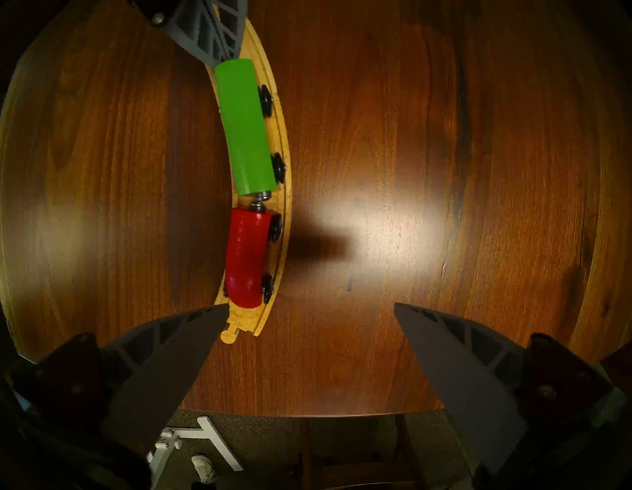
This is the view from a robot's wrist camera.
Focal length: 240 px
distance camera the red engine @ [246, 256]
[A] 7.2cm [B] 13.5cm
[B] 13.5cm

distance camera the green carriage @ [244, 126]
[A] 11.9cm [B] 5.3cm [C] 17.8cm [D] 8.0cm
[A] 11.9cm

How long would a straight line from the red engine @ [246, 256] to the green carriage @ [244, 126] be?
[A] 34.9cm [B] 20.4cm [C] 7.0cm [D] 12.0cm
[C] 7.0cm

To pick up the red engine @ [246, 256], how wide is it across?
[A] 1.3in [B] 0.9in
[B] 0.9in

